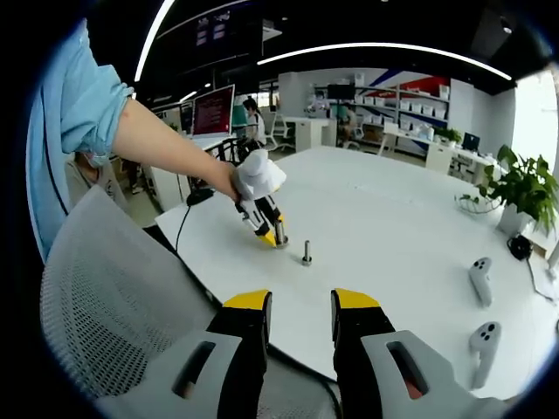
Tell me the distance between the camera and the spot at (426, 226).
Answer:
44 centimetres
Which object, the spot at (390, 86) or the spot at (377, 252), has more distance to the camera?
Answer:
The spot at (390, 86)
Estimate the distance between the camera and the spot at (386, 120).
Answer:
439 centimetres
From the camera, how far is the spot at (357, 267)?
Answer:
35 centimetres
